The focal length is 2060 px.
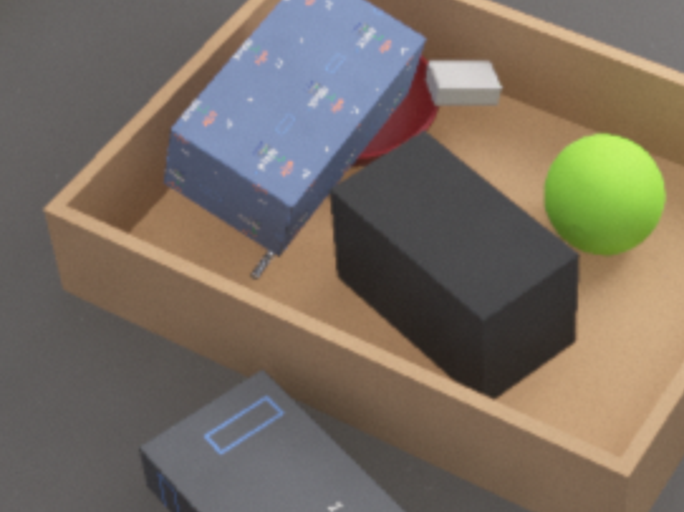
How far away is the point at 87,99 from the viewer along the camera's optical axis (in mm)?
1437

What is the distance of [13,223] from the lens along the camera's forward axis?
4.469ft

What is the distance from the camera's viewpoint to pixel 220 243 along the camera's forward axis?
1.34 metres

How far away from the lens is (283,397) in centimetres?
120.2

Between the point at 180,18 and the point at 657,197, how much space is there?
15.89 inches

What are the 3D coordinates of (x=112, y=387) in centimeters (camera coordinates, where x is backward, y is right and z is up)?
(-126.5, -14.0, -8.0)

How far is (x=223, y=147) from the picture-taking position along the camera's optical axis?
1248 millimetres

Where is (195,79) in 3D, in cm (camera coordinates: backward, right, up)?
(-134.4, -9.5, 11.5)

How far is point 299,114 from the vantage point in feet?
4.16

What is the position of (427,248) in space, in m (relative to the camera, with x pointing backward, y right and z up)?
(-1.211, 0.051, 0.004)

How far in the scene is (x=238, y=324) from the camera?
1.23m

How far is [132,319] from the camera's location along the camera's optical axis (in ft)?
4.25

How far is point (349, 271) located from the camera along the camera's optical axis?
1.29 metres
